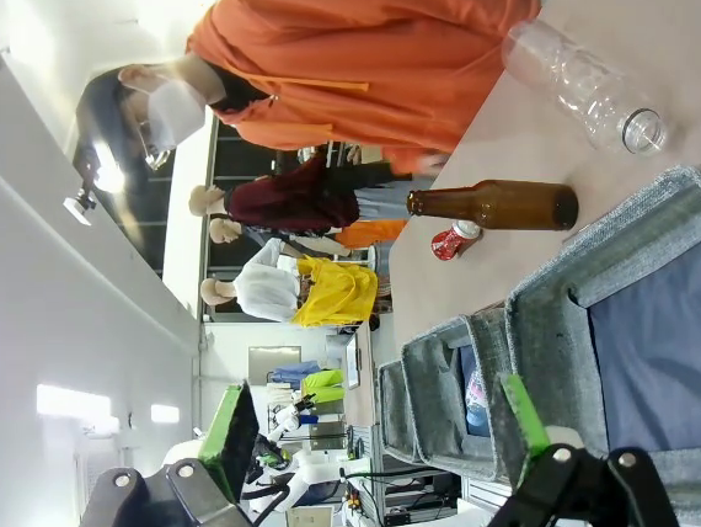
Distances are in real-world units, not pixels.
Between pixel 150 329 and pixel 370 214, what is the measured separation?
2.720m

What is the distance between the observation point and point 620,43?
34.4 centimetres

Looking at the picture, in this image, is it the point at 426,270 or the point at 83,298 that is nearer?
the point at 426,270

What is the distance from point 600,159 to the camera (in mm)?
403

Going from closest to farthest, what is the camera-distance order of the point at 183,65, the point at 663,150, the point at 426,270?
the point at 663,150 < the point at 183,65 < the point at 426,270

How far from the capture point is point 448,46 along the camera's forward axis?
24.16 inches

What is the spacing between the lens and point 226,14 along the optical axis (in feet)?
1.901

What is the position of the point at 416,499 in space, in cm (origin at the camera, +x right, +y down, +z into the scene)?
(38.3, 138.9, 236.8)

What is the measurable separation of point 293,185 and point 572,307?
70.38 inches

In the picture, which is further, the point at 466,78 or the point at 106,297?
the point at 106,297

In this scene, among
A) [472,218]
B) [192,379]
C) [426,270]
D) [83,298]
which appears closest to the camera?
[472,218]

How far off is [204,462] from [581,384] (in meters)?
0.442

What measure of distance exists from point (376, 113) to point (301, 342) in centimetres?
474.4

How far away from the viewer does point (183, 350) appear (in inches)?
188.21

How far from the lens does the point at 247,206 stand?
6.795 ft

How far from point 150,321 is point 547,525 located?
4357 mm

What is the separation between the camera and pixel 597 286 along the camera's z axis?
40.4 centimetres

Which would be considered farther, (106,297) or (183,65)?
(106,297)

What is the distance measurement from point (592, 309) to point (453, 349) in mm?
397

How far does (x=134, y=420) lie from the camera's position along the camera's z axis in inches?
125.53

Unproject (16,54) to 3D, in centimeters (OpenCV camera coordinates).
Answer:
(-242.4, -151.5, 233.0)

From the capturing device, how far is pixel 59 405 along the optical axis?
219.5 cm

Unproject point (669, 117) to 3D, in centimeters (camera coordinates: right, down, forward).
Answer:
(27.1, -12.6, 29.8)
